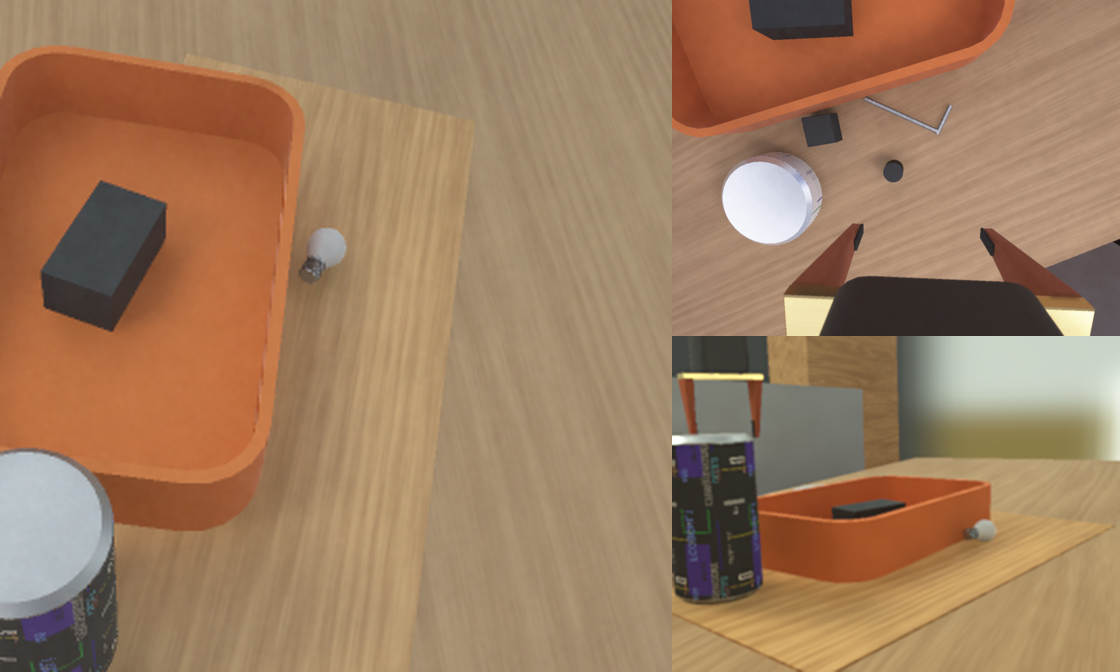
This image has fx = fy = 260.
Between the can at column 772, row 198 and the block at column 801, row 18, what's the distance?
Around 0.150 meters, point to point.

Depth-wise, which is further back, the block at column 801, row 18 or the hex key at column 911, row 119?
The hex key is deeper.

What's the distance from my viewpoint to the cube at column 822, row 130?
0.230 meters or so.

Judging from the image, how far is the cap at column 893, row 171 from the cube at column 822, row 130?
Straight line: 0.073 meters.

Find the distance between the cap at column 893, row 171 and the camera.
The camera is 0.243 meters from the cap at column 893, row 171.

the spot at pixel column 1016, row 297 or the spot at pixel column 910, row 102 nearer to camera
The spot at pixel column 1016, row 297.

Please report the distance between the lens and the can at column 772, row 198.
0.236 meters.

